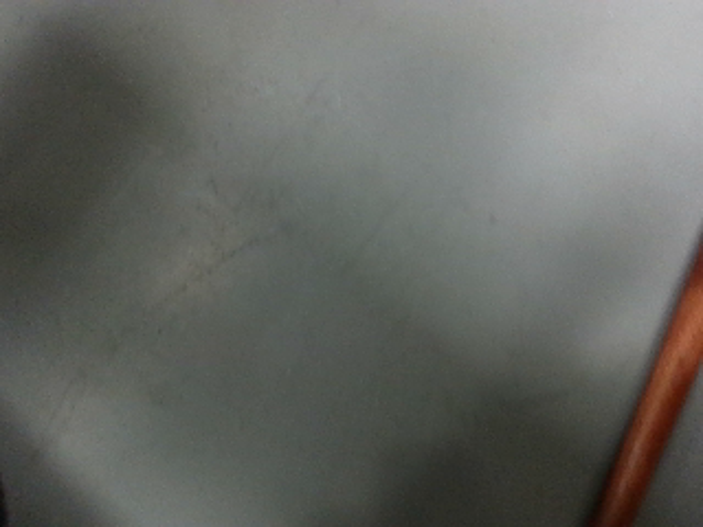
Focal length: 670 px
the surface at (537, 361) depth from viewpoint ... 17.1 centimetres
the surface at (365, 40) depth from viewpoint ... 19.2 centimetres
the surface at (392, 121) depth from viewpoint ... 18.6 centimetres
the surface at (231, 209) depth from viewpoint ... 18.2 centimetres
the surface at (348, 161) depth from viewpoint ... 18.4 centimetres
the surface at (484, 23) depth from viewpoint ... 19.2 centimetres
